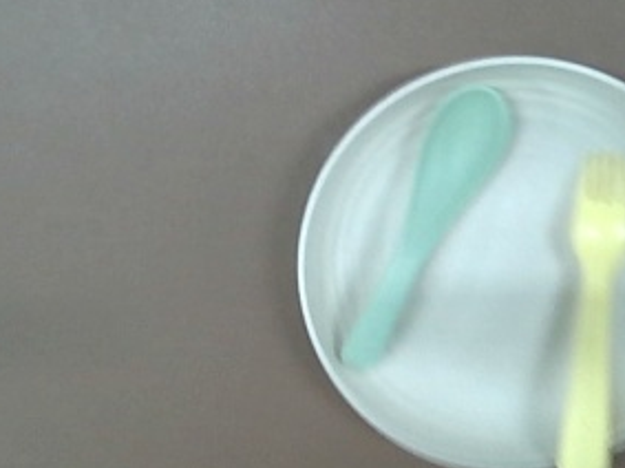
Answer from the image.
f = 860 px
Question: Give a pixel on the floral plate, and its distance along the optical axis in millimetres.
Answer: Not in the image.

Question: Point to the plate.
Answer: <520, 352>

